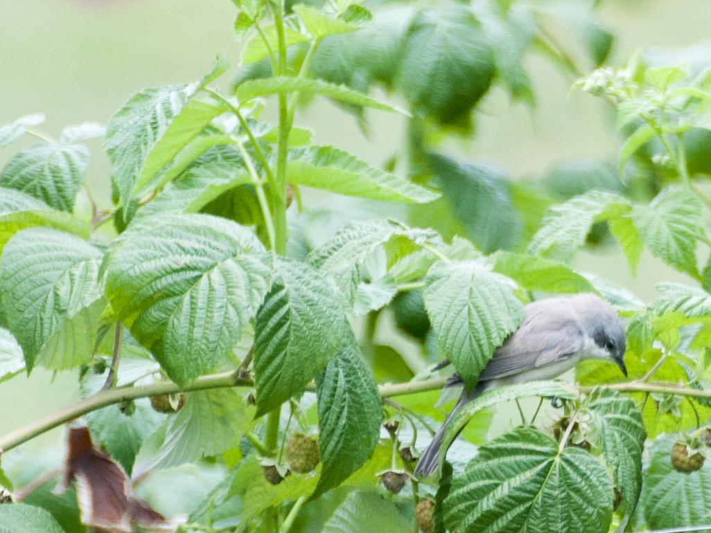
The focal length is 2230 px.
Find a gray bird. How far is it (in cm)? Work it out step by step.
Pixel: (540, 354)
Edges: (419, 458), (611, 307)
Apparent size = √((611 - 419)² + (458 - 307)²) = 244 px
Real size ≈ 13.5 cm
Depth = focal length · real size / apparent size = 2230 · 13.5 / 244 = 123.4 cm
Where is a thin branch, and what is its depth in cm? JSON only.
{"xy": [20, 436], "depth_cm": 115.1}
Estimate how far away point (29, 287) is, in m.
1.052
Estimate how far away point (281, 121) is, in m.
1.156
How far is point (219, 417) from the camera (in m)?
1.233
